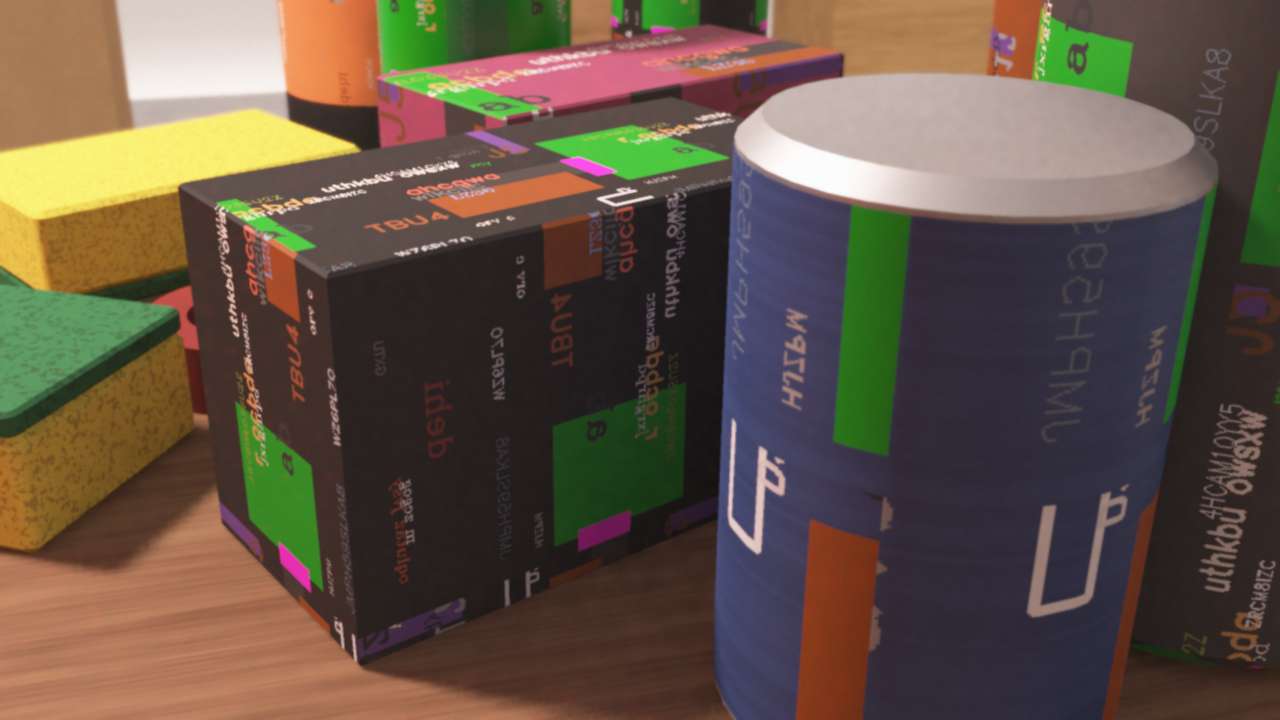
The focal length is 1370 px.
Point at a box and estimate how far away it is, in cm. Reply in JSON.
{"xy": [466, 360], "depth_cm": 25.4}
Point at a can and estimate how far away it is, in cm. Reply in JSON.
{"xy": [947, 394], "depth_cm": 19.4}
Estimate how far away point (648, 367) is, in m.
0.285
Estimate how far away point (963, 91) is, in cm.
23.2
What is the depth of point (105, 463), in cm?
31.7
